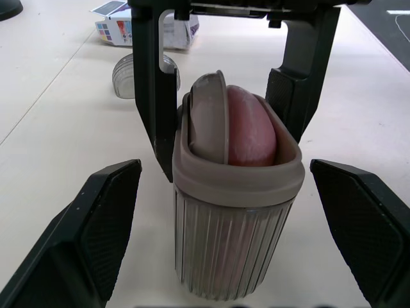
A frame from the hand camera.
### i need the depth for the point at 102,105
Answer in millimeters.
Roughly 235 mm.

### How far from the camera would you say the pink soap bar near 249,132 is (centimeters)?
Roughly 8.1 cm.

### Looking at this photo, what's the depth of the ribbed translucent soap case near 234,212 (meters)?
Roughly 0.077 m.

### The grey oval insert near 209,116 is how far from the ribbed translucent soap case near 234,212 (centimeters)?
Roughly 3.2 cm.

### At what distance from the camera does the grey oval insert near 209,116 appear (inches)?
Roughly 3.3 in.

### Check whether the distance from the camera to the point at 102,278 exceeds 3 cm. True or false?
True.

